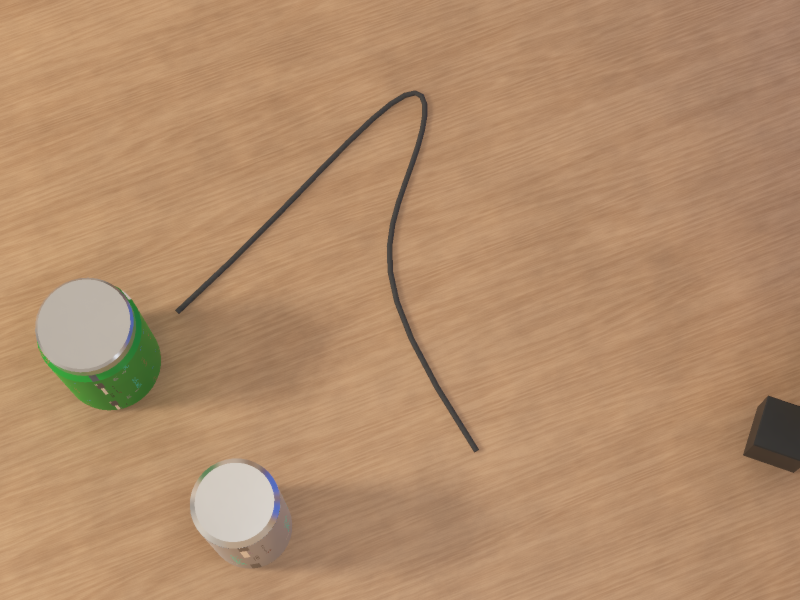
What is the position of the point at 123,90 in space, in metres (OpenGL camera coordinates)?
(-0.242, 0.183, -1.360)

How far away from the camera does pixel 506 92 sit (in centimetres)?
135.6

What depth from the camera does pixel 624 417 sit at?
1270mm

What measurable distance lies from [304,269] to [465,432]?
0.638ft

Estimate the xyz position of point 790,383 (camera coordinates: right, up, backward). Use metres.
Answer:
(0.320, -0.068, -1.277)

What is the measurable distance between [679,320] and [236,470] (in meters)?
0.40

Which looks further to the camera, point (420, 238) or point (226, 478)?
point (420, 238)

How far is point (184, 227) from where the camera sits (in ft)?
4.34

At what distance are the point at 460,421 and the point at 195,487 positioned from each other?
24.0cm

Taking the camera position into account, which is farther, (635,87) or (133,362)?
(635,87)

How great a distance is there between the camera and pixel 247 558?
1178mm

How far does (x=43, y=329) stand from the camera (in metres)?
1.17

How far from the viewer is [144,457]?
1.26m

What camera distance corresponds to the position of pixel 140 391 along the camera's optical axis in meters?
1.25

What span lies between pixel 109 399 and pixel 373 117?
0.33m

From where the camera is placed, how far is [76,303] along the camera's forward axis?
117.7 centimetres

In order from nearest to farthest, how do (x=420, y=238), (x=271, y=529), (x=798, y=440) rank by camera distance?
(x=271, y=529) < (x=798, y=440) < (x=420, y=238)
